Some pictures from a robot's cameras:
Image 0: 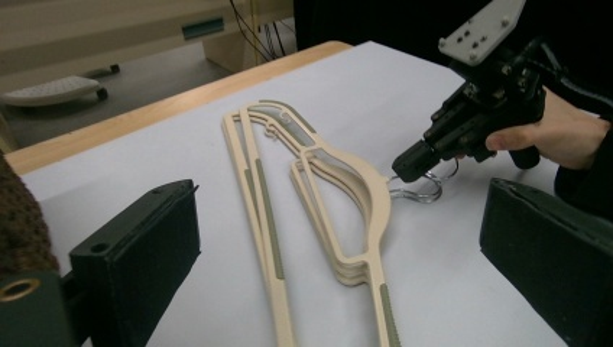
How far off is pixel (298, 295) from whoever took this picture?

roughly 25 cm

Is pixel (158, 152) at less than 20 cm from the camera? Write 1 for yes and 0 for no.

0

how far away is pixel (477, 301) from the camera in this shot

roughly 25 cm

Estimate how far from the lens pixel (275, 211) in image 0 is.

roughly 32 cm

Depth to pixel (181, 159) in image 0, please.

roughly 38 cm

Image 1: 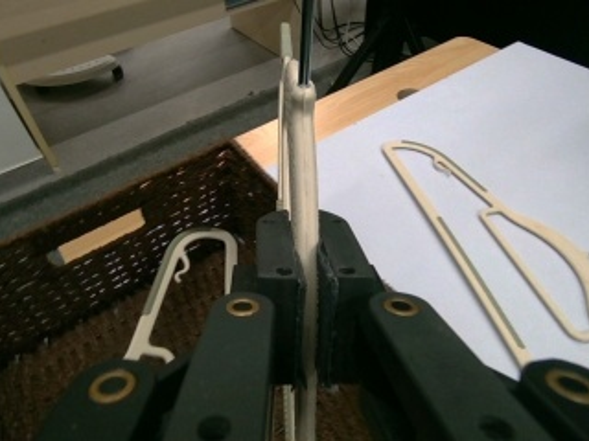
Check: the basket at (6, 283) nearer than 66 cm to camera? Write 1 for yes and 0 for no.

1

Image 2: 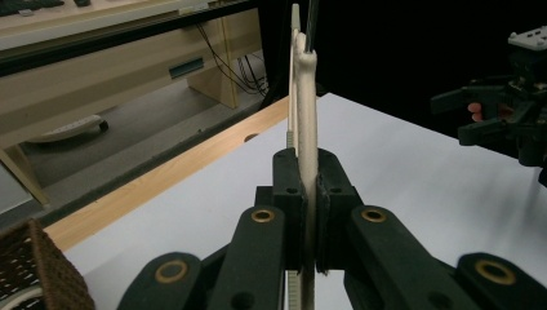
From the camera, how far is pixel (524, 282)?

roughly 5 cm

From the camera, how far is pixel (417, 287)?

roughly 5 cm

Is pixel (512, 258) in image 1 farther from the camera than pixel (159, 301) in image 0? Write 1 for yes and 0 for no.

1

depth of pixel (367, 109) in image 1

roughly 61 cm

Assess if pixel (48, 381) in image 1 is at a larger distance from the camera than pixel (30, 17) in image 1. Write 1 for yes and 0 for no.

0

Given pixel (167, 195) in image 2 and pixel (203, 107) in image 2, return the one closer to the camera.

pixel (167, 195) in image 2

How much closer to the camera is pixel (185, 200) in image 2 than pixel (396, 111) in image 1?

11 cm

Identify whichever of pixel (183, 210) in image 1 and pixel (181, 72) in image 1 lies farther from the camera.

pixel (181, 72) in image 1

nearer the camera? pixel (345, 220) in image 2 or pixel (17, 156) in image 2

pixel (345, 220) in image 2

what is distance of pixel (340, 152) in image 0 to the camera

roughly 38 cm

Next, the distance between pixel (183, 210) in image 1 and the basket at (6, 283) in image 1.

roughly 15 cm

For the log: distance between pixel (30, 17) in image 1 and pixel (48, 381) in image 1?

roughly 119 cm

